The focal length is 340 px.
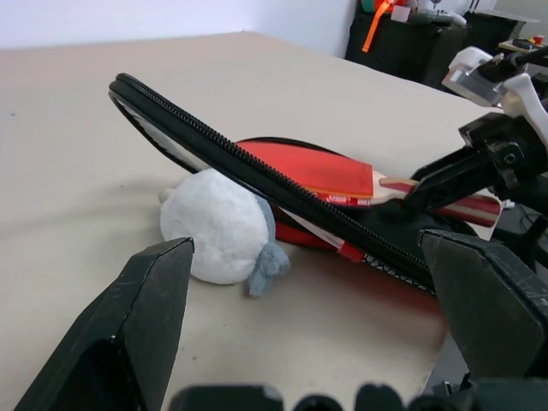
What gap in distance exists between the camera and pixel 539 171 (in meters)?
0.22

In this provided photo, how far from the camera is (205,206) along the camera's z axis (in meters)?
0.18

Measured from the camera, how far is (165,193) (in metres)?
0.22

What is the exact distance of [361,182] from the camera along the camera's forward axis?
0.872 feet

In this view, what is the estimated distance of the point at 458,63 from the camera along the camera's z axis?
0.760 ft

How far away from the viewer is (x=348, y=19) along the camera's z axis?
1.22 metres

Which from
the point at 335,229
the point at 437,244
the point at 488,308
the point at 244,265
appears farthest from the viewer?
the point at 244,265

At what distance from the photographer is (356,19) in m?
1.19

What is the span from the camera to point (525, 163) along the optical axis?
8.48 inches

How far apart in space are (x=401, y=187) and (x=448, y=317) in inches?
7.29

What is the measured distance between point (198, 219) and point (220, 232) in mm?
14

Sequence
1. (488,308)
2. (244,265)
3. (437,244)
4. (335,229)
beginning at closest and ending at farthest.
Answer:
(488,308)
(437,244)
(335,229)
(244,265)

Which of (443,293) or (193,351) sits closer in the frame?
(443,293)

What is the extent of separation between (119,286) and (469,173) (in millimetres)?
229

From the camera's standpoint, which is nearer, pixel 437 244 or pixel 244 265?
pixel 437 244

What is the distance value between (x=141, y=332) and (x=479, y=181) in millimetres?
234

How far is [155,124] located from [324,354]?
0.487ft

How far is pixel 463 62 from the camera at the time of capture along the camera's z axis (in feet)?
0.75

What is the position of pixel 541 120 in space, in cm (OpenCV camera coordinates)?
(16.8, -5.6, 20.5)

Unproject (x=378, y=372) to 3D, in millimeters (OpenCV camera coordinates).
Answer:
(58, 90, 182)

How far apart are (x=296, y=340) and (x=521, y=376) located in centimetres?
14.0

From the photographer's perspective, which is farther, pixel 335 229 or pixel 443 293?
pixel 335 229

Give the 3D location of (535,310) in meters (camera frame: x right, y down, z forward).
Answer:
(0.048, 0.018, 0.060)
